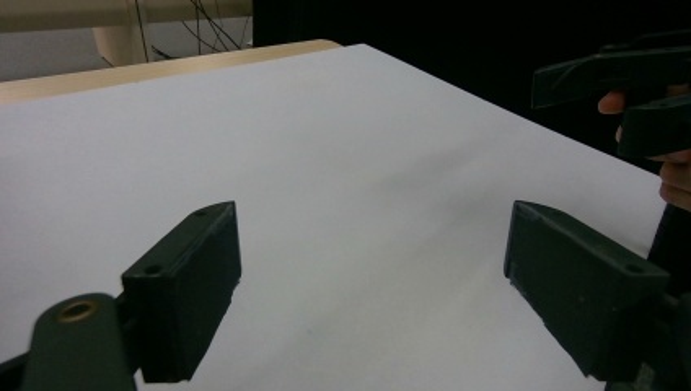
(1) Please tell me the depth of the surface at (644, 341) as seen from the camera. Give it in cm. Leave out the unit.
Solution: 6.0
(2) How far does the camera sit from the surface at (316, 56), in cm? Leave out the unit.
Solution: 56.6
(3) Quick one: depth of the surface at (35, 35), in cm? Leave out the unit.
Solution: 198.7
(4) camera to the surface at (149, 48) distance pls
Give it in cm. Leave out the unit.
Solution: 155.5
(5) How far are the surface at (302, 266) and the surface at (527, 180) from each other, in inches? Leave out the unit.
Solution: 10.9
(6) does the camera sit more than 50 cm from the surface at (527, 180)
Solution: Nope.
